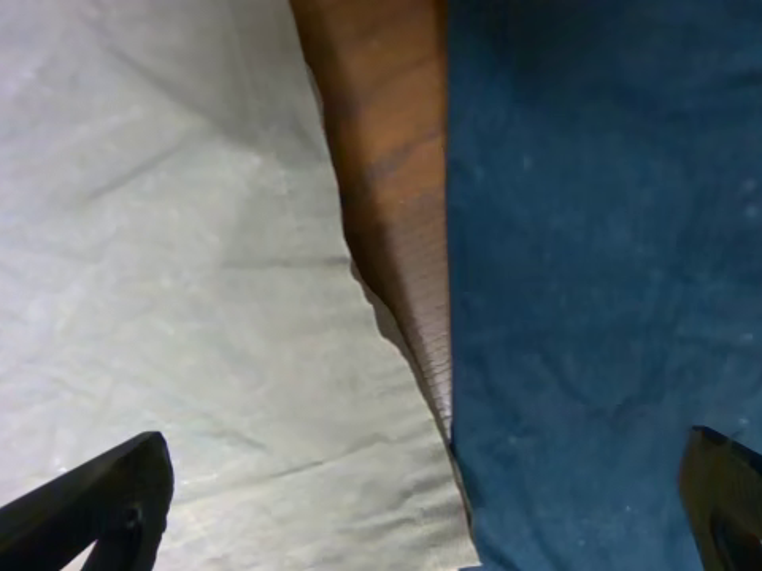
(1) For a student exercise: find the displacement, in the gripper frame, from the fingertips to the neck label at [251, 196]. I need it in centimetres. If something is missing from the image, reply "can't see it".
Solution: can't see it
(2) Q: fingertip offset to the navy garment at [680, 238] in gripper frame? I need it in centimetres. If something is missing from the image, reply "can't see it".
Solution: Shift 9.5 centimetres right, 0.8 centimetres up and 10.8 centimetres forward.
